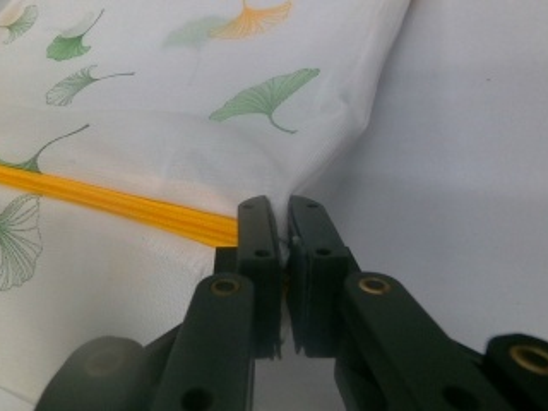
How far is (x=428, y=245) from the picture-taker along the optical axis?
14.9cm

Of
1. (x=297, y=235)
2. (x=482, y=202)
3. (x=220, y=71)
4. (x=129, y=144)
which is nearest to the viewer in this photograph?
(x=297, y=235)

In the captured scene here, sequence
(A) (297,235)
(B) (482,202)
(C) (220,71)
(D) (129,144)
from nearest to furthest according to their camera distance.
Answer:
(A) (297,235)
(B) (482,202)
(D) (129,144)
(C) (220,71)

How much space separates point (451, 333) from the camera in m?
0.135

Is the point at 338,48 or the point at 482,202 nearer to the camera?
the point at 482,202

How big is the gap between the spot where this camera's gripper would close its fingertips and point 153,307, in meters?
0.060

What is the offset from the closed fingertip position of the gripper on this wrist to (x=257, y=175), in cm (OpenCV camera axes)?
(-0.6, -2.0, 3.2)

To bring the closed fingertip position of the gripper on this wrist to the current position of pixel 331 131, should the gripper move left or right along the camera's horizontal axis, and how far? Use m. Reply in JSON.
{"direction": "right", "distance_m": 0.025}

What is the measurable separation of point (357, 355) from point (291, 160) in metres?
0.099

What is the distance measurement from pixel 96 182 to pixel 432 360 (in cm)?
15.7

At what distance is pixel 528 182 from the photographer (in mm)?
148

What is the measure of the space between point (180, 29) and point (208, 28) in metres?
0.021

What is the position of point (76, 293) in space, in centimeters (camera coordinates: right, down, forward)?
(-8.9, 4.0, 16.0)

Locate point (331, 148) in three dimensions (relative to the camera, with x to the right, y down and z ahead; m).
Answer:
(0.023, -0.024, 0.158)

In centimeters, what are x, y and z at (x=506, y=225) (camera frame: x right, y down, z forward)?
(8.5, 0.7, 14.4)

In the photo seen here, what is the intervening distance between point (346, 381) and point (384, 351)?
22 millimetres

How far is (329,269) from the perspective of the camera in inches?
3.07

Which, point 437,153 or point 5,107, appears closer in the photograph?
point 437,153

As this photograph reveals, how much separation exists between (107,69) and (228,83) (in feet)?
0.323

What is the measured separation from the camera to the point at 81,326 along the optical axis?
157mm

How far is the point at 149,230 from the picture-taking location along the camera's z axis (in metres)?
0.147

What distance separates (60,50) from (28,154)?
128 millimetres

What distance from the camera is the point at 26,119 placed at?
0.705 feet

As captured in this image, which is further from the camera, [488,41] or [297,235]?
[488,41]

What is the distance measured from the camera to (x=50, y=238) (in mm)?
168

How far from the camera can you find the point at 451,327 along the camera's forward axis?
135 mm

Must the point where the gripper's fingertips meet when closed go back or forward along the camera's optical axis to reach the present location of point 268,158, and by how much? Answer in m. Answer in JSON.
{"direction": "forward", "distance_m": 0.043}
